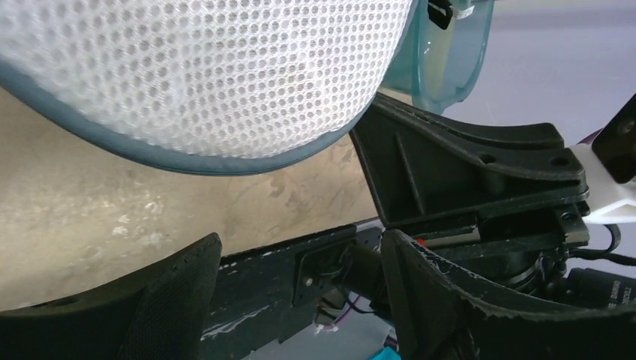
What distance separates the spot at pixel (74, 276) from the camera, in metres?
Approximately 0.198 m.
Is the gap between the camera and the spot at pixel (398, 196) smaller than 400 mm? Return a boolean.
True
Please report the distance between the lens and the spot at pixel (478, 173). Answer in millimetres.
Roughly 165 mm.
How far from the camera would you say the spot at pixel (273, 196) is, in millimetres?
Close to 320 mm.
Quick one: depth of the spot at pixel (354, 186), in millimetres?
440 mm, roughly.
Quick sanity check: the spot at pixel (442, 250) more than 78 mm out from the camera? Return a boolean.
True
